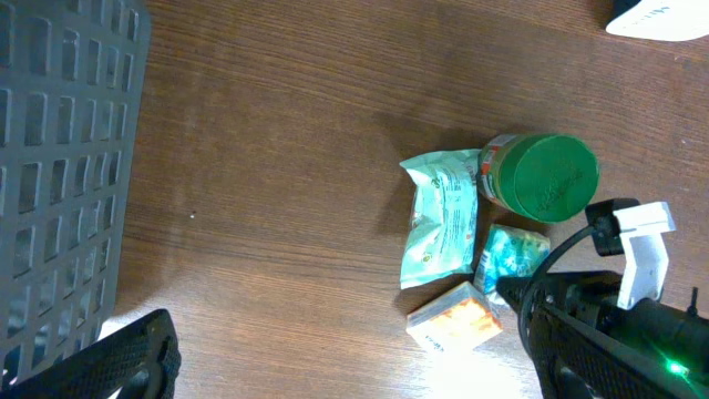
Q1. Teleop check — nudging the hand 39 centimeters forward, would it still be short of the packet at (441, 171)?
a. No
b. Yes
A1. a

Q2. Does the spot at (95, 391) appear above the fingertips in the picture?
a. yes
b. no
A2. b

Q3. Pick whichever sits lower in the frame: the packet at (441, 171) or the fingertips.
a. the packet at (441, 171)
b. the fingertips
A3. b

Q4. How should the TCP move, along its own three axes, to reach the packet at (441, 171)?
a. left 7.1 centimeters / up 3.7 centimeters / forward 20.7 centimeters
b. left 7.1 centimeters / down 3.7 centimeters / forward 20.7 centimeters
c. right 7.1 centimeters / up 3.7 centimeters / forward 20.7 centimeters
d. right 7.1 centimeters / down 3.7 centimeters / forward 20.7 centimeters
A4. d

